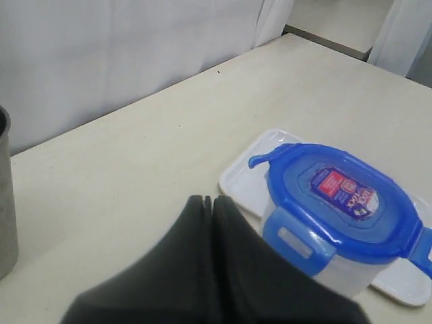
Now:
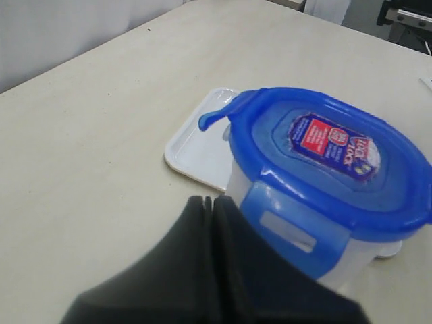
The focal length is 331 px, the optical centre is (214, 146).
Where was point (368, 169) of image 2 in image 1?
[365, 212]
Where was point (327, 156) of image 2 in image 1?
[335, 199]
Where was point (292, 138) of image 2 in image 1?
[312, 183]
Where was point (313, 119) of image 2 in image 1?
[333, 171]
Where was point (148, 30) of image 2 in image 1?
[218, 72]
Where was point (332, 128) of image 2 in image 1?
[346, 179]
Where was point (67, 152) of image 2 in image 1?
[143, 170]
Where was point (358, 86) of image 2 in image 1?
[412, 141]
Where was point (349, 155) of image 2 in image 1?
[353, 200]
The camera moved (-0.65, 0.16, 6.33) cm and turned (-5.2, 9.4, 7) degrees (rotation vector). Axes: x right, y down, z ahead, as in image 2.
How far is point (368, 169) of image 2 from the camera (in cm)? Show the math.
In image 1: (365, 212)
Lens distortion: small
Without the rotation = (365, 212) rotated by (5.2, -9.4, -7) degrees = (307, 164)
Shift in x = 307 - 368 = -61 px
Pixels from centre = 307 - 214 = 93 px
Depth = (focal length * move right - pixels from centre * move ahead) / shift = (331 * (-0.65) - 93 * 6.33) / (-61) = (-215.15 - 588.69) / (-61) = -803.84 / (-61) = 13.2 cm
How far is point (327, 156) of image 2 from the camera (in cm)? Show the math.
In image 1: (335, 199)
Lens distortion: small
Without the rotation = (335, 199) rotated by (5.2, -9.4, -7) degrees = (279, 156)
Shift in x = 279 - 327 = -48 px
Pixels from centre = 279 - 214 = 65 px
Depth = (focal length * move right - pixels from centre * move ahead) / shift = (331 * (-0.65) - 65 * 6.33) / (-48) = (-215.15 - 411.45) / (-48) = -626.6 / (-48) = 13.1 cm
